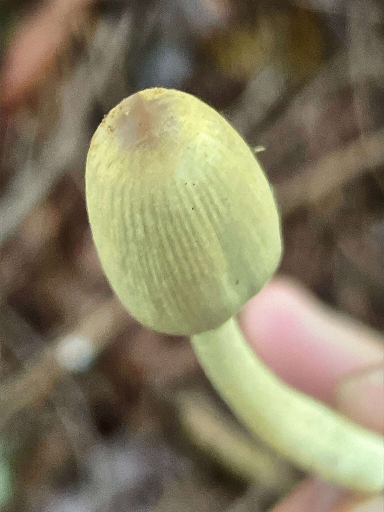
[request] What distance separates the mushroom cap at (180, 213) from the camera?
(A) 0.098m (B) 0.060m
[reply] A
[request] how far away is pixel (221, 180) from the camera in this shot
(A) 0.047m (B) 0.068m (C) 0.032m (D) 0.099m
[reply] D
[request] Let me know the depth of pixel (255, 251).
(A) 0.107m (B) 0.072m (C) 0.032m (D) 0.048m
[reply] A
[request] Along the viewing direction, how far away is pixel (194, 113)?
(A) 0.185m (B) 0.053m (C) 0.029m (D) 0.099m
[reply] D
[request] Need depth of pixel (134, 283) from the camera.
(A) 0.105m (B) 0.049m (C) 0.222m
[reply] A
